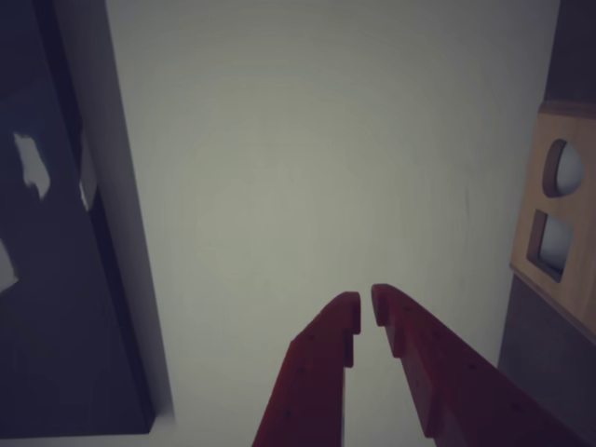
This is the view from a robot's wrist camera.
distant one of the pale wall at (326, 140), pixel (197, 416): Pixel (197, 416)
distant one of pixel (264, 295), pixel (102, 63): Pixel (264, 295)
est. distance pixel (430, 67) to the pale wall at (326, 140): 0.101 metres
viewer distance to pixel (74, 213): 0.651 metres
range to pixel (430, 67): 0.623 metres
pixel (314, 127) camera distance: 0.649 metres
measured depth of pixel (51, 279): 0.686 metres
